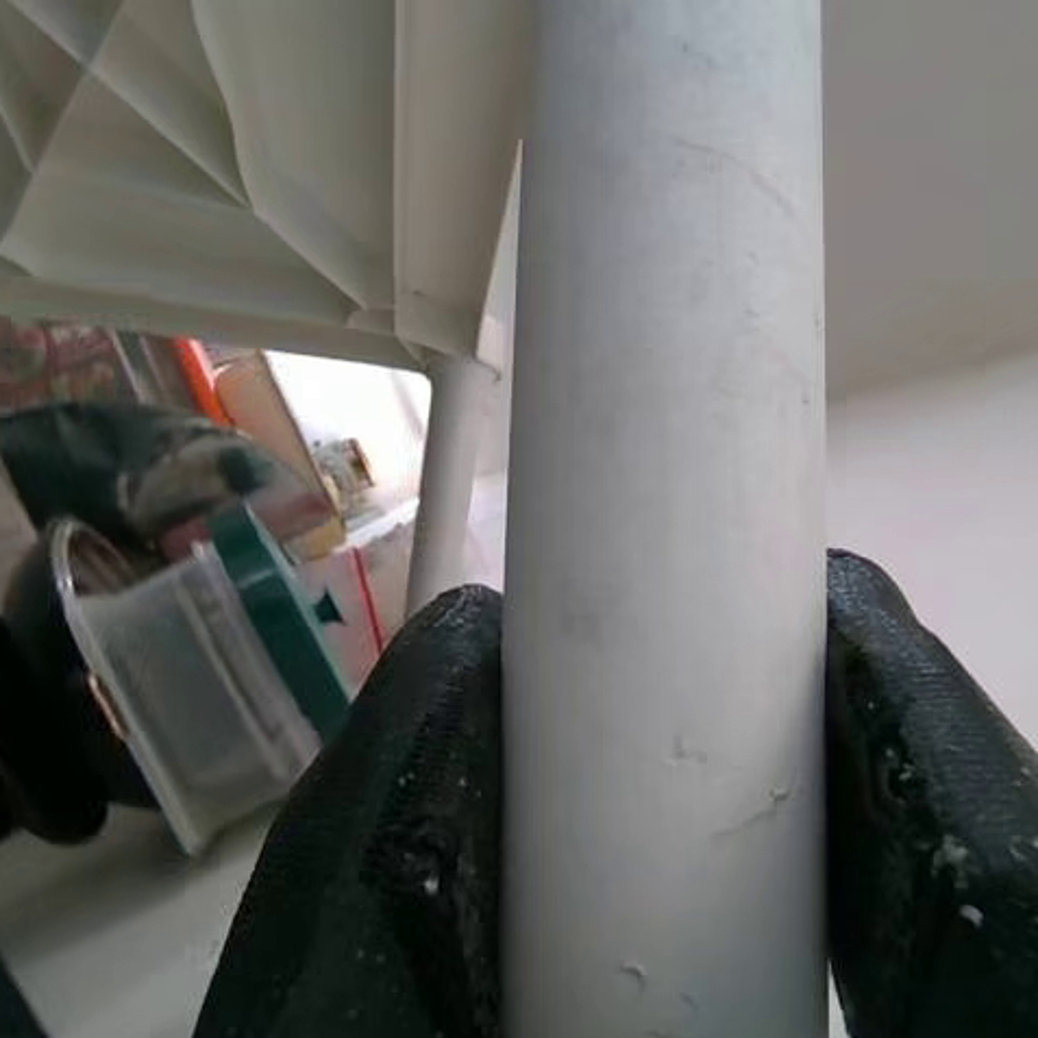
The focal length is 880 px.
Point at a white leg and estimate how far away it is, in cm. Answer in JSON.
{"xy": [666, 458], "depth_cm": 7.0}
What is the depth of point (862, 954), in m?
0.067
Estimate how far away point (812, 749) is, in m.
0.071
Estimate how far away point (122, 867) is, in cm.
86.3
